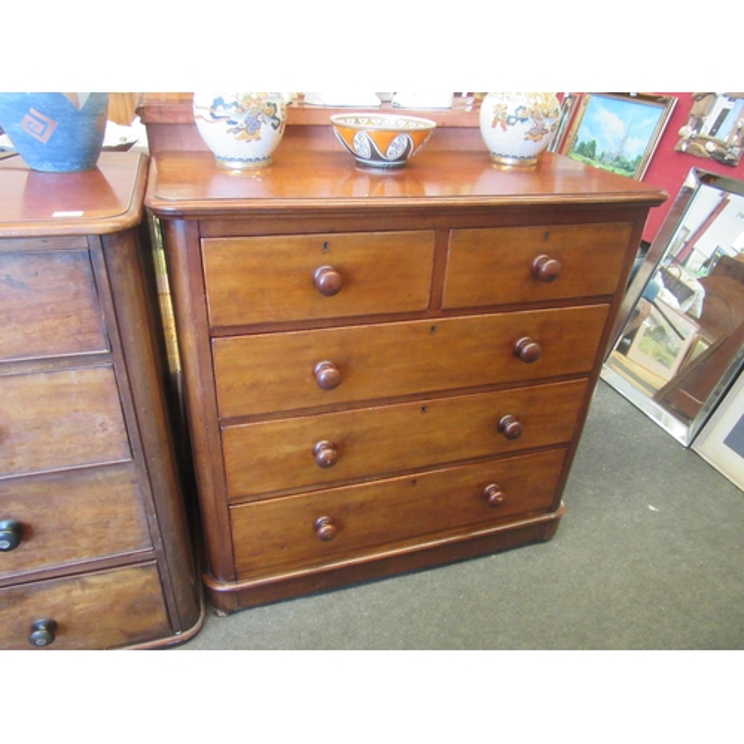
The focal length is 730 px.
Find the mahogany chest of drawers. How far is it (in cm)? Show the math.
Position in the image: (387, 354)
Edge pixels: (200, 497), (628, 180)
Size in the image = sqrt((628 - 200)**2 + (497 - 180)**2) = 533 px
Real size ~ 127.1 cm
Depth = focal length * real size / size in the image = 730 * 127.1 / 533 = 174.1 cm
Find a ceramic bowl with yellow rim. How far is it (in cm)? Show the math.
Position in the image: (381, 137)
Edge pixels: (334, 131), (429, 139)
Size in the image = sqrt((429 - 334)**2 + (139 - 131)**2) = 95 px
Real size ~ 22.2 cm
Depth = focal length * real size / size in the image = 730 * 22.2 / 95 = 170.6 cm
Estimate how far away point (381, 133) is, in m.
1.660
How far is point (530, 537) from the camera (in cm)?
230.1
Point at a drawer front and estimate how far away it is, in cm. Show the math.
Position in the image: (401, 359)
Edge pixels: (216, 380), (600, 335)
Size in the image = sqrt((600 - 216)**2 + (380 - 335)**2) = 387 px
Real size ~ 91.7 cm
Depth = focal length * real size / size in the image = 730 * 91.7 / 387 = 173.0 cm
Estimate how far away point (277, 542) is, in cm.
191.5
